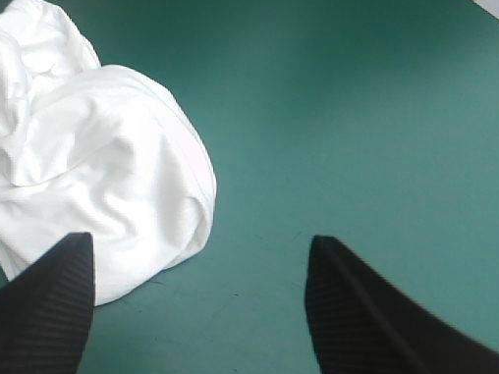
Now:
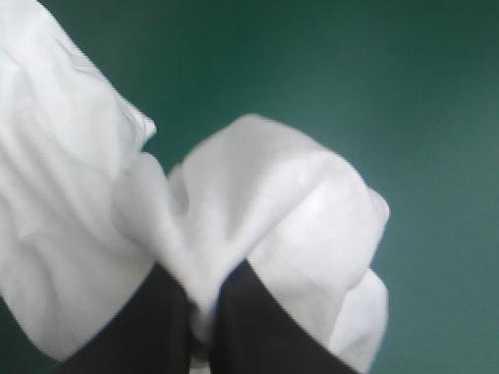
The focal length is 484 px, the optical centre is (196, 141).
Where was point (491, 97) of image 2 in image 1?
[406, 68]
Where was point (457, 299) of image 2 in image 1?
[370, 210]
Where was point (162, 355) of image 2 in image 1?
on the gripper
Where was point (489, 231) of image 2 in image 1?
[396, 163]
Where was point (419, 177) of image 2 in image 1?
[351, 121]
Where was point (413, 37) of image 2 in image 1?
[354, 15]
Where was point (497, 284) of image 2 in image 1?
[398, 201]
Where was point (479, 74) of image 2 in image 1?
[399, 49]
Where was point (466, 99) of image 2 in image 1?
[388, 67]
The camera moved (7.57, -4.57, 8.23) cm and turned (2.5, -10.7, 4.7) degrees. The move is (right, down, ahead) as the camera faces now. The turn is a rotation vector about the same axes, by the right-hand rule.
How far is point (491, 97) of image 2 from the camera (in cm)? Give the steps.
Same point in image 1: (406, 68)
Lens distortion: small
Corrected for the turn = (406, 68) rotated by (-2.5, 10.7, -4.7) degrees = (515, 60)
Parallax in y = 60 − 97 = -37 px
Pixels from centre = 60 − 141 = -81 px
Depth = (focal length × move down − pixels from centre × move ahead) / parallax = (484 × (-4.57) − (-81) × 8.23) / (-37) = (-2211.88 − (-666.63)) / (-37) = -1545.25 / (-37) = 41.8 cm
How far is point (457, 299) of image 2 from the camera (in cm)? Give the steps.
Same point in image 1: (370, 210)
Lens distortion: small
Corrected for the turn = (370, 210) rotated by (-2.5, 10.7, -4.7) degrees = (489, 219)
Parallax in y = 219 − 299 = -80 px
Pixels from centre = 219 − 141 = 78 px
Depth = (focal length × move down − pixels from centre × move ahead) / parallax = (484 × (-4.57) − 78 × 8.23) / (-80) = (-2211.88 − 641.94) / (-80) = -2853.82 / (-80) = 35.7 cm
